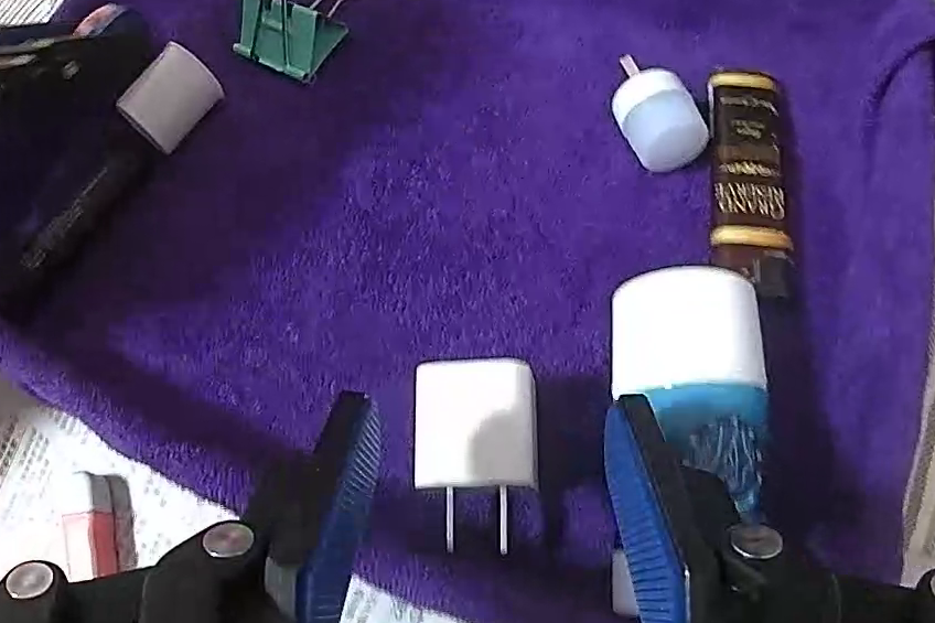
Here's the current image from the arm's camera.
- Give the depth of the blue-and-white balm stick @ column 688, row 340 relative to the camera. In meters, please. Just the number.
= 0.14
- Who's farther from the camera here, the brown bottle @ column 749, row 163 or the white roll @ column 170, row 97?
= white roll
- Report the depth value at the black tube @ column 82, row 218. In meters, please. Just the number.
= 0.21
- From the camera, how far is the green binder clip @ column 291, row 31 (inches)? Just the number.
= 9
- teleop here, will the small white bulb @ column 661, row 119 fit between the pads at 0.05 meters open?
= yep
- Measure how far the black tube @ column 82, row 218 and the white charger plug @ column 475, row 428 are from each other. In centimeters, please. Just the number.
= 17
